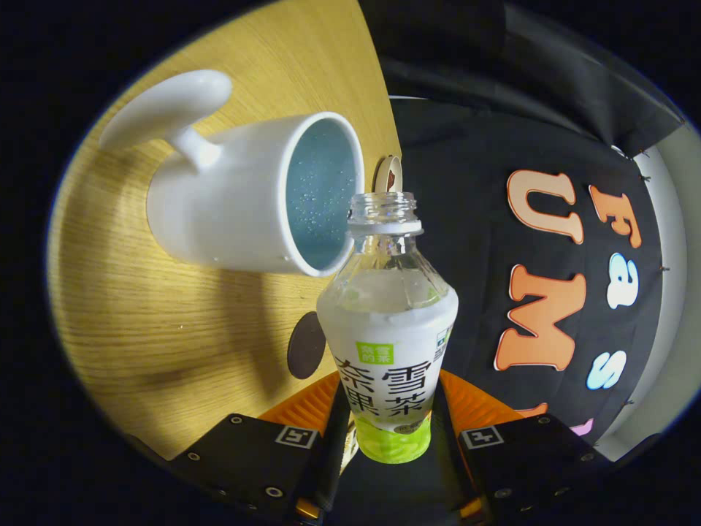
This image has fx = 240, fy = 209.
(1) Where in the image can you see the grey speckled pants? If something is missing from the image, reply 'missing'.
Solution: missing
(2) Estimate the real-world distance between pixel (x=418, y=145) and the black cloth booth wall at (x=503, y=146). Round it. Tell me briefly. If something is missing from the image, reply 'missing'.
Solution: Straight line: 13 inches.
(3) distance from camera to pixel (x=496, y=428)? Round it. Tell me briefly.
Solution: Roughly 2 inches.
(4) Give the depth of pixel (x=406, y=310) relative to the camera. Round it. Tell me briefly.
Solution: That's 3 inches.
